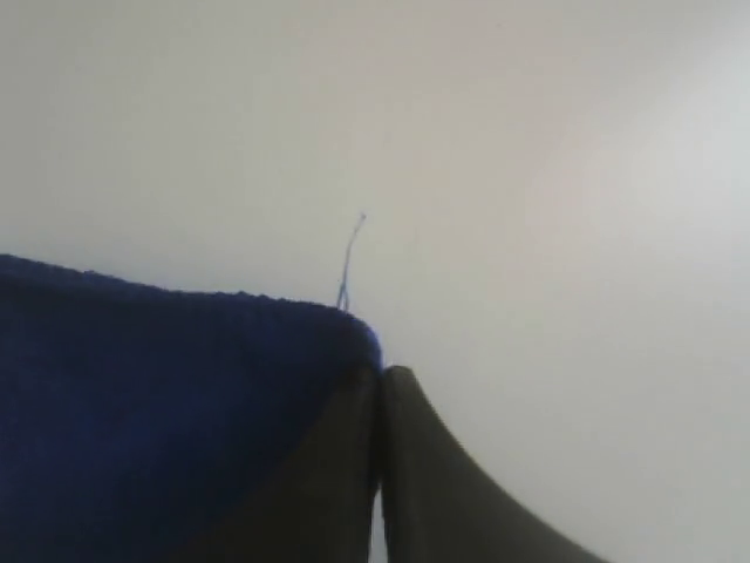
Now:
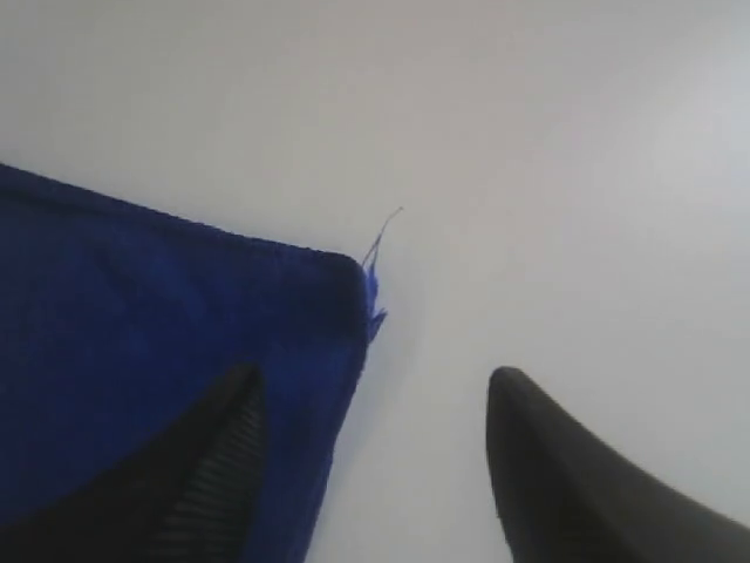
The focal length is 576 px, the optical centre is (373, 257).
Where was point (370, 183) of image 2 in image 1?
[284, 236]
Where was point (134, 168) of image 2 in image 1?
out of view
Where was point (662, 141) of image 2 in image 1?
[685, 178]
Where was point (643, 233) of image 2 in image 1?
[667, 307]
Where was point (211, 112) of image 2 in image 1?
[50, 132]
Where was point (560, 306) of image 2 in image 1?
[557, 414]
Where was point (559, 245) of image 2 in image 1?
[553, 325]
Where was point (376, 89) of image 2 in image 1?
[294, 104]
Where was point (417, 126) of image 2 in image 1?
[352, 155]
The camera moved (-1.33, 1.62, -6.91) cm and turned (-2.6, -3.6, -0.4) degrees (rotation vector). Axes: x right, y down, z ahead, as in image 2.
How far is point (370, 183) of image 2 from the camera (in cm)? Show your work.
In image 1: (284, 236)
Lens distortion: small
Without the rotation = (284, 236) rotated by (2.6, 3.6, 0.4) degrees = (321, 210)
Shift in x = 321 - 370 = -49 px
Pixels from centre = 321 - 373 = -52 px
Depth = (focal length * move right - pixels from centre * move ahead) / shift = (576 * (-1.33) - (-52) * (-6.91)) / (-49) = (-766.08 - 359.32) / (-49) = -1125.4 / (-49) = 23.0 cm
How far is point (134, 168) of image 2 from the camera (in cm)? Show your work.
In image 1: out of view, so can't triangulate
Estimated depth ~ 22.9 cm
